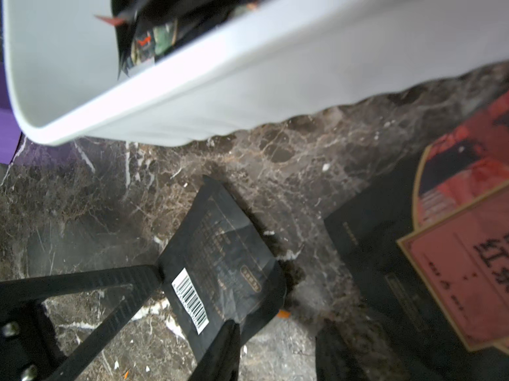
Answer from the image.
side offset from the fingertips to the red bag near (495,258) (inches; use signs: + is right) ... 3
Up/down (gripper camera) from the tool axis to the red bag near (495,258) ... up
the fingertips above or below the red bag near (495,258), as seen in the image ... below
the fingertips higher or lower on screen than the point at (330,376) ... higher
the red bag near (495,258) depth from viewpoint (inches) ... 3
